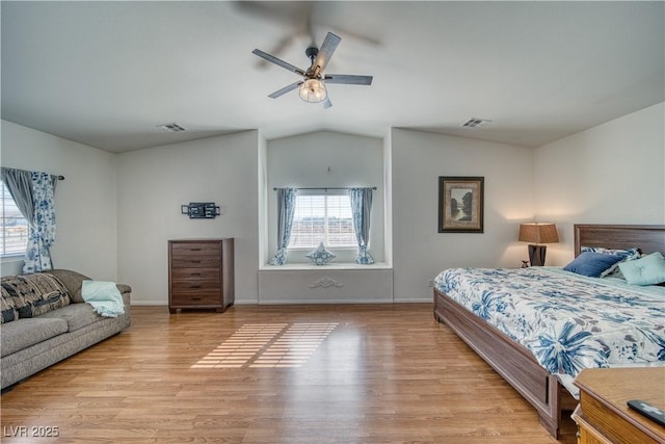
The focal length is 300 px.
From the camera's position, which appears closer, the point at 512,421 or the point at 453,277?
the point at 512,421

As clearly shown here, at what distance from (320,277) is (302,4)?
3.76 m

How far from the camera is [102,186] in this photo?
4824 millimetres

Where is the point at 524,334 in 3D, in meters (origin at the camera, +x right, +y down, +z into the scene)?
(1.42, 0.83, 2.19)

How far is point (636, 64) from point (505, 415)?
3.16 meters

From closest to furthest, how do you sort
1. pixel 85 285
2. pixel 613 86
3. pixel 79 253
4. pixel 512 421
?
pixel 512 421 < pixel 613 86 < pixel 85 285 < pixel 79 253

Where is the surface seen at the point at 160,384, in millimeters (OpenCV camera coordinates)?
(-1463, 1379, 2518)

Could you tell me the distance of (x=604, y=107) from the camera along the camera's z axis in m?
3.45

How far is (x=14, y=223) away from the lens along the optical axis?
357 cm

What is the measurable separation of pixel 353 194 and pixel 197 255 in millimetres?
2822

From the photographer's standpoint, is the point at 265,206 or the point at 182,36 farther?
the point at 265,206

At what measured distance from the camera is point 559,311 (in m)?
2.11

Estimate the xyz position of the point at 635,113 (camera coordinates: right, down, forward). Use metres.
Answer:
(3.60, -1.29, 3.52)

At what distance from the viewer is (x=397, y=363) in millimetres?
2836

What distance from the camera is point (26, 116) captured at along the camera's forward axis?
11.2ft

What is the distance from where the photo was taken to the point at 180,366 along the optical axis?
283 centimetres

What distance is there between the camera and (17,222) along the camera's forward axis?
11.8 feet

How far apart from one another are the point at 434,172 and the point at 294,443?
437cm

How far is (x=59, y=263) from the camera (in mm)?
4105

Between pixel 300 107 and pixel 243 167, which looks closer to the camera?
pixel 300 107

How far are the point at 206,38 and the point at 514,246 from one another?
17.4 feet

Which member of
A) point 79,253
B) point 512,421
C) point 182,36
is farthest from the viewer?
point 79,253

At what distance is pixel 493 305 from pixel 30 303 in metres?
4.55
